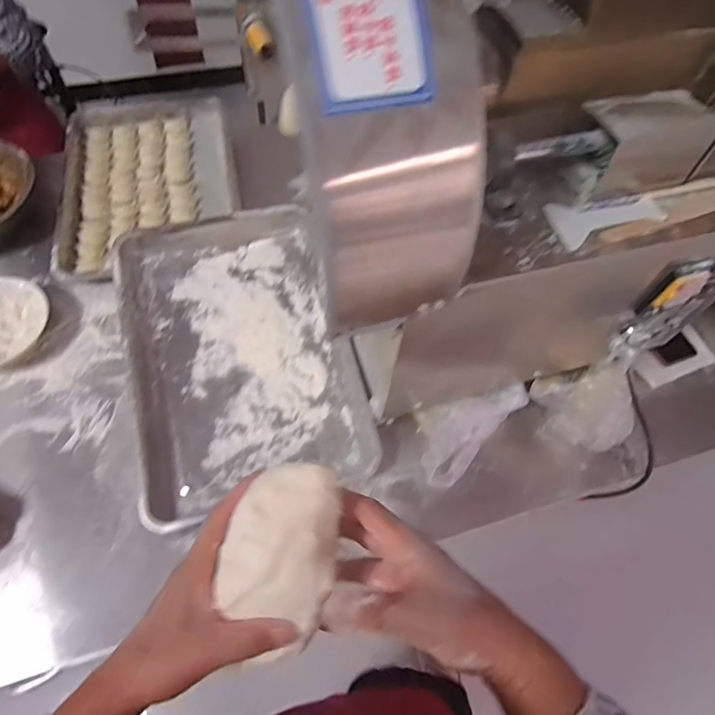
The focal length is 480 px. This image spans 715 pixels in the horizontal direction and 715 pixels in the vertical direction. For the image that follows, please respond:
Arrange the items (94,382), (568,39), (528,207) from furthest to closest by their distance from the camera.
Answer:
(94,382), (528,207), (568,39)

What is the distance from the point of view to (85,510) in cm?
69.1

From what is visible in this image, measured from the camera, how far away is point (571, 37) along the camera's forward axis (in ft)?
1.36

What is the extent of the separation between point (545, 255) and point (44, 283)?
0.90 metres

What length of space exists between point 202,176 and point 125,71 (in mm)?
1399

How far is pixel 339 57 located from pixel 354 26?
2.3 cm

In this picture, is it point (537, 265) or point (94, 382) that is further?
point (94, 382)

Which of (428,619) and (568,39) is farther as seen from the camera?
(568,39)

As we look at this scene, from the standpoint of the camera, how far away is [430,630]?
266 mm

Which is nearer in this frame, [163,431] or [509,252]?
[509,252]

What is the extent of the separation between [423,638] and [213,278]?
72.0cm

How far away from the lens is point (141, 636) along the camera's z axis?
0.31 m

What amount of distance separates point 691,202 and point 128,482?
823mm

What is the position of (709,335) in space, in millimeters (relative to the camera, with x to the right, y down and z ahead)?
(709, -44, 962)

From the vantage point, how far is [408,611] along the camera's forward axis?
0.27m

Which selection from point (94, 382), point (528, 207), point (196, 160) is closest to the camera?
point (528, 207)

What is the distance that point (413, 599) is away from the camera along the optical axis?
272mm

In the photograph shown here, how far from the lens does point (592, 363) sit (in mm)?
781

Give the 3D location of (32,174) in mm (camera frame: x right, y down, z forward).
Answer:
(-666, -375, 977)

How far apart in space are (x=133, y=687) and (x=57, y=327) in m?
0.75

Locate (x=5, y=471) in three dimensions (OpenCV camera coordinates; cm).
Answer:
(-53.2, 17.3, 72.2)

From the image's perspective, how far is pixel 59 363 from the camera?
32.36 inches

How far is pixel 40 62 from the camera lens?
1179 mm
